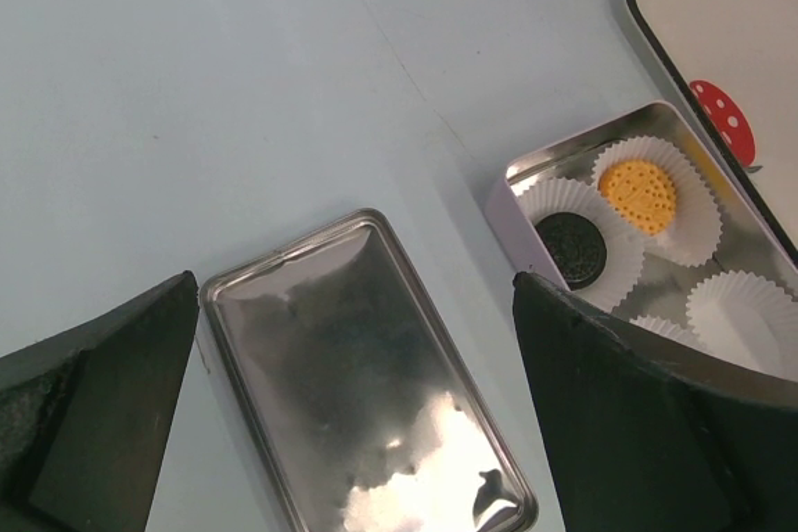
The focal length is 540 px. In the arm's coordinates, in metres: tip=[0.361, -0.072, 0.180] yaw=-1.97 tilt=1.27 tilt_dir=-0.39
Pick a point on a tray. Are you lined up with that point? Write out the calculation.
Tray: pixel (384, 449)
Going straight down, the gripper lands at: (360, 367)
Offset right in the image ≈ 0.012 m
Offset up in the image ≈ -0.042 m
Image right, in the arm's axes = (cos(yaw), sin(yaw)) = (cos(-1.97), sin(-1.97)) = (-0.389, -0.921)
Image up, in the arm's axes = (-sin(yaw), cos(yaw)) = (0.921, -0.389)
Move = offset right × image right + offset up × image up = 0.012 × (-0.389, -0.921) + (-0.042) × (0.921, -0.389) = (-0.043, 0.005) m
Target = tip + move = (0.361, -0.072) + (-0.043, 0.005) = (0.318, -0.067) m
Length of the move = √((-0.043)² + 0.005²) = 0.043 m
Lined up (within 0.02 m)? 0.043 ≥ 0.02, so no
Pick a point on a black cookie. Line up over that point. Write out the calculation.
Black cookie: pixel (571, 237)
Going straight down, the gripper lands at: (360, 367)
Offset right in the image ≈ 0.125 m
Offset up in the image ≈ 0.072 m
Image right, in the arm's axes = (cos(yaw), sin(yaw)) = (cos(-1.97), sin(-1.97)) = (-0.389, -0.921)
Image up, in the arm's axes = (-sin(yaw), cos(yaw)) = (0.921, -0.389)
Move = offset right × image right + offset up × image up = 0.125 × (-0.389, -0.921) + 0.072 × (0.921, -0.389) = (0.018, -0.143) m
Target = tip + move = (0.361, -0.072) + (0.018, -0.143) = (0.379, -0.215) m
Length of the move = √(0.018² + (-0.143)²) = 0.144 m
Lined up to begin with (within 0.02 m)? 0.144 ≥ 0.02, so no
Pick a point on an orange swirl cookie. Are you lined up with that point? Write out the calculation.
Orange swirl cookie: pixel (636, 186)
Going straight down, the gripper lands at: (360, 367)
Offset right in the image ≈ 0.166 m
Offset up in the image ≈ 0.103 m
Image right, in the arm's axes = (cos(yaw), sin(yaw)) = (cos(-1.97), sin(-1.97)) = (-0.389, -0.921)
Image up, in the arm's axes = (-sin(yaw), cos(yaw)) = (0.921, -0.389)
Move = offset right × image right + offset up × image up = 0.166 × (-0.389, -0.921) + 0.103 × (0.921, -0.389) = (0.030, -0.193) m
Target = tip + move = (0.361, -0.072) + (0.030, -0.193) = (0.391, -0.265) m
Length of the move = √(0.030² + (-0.193)²) = 0.195 m
Lined up (within 0.02 m)? 0.195 ≥ 0.02, so no
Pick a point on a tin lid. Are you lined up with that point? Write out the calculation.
Tin lid: pixel (712, 2)
Going straight down, the gripper lands at: (360, 367)
Offset right in the image ≈ 0.258 m
Offset up in the image ≈ 0.258 m
Image right, in the arm's axes = (cos(yaw), sin(yaw)) = (cos(-1.97), sin(-1.97)) = (-0.389, -0.921)
Image up, in the arm's axes = (-sin(yaw), cos(yaw)) = (0.921, -0.389)
Move = offset right × image right + offset up × image up = 0.258 × (-0.389, -0.921) + 0.258 × (0.921, -0.389) = (0.137, -0.338) m
Target = tip + move = (0.361, -0.072) + (0.137, -0.338) = (0.498, -0.410) m
Length of the move = √(0.137² + (-0.338)²) = 0.365 m
Lined up (within 0.02 m)? 0.365 ≥ 0.02, so no
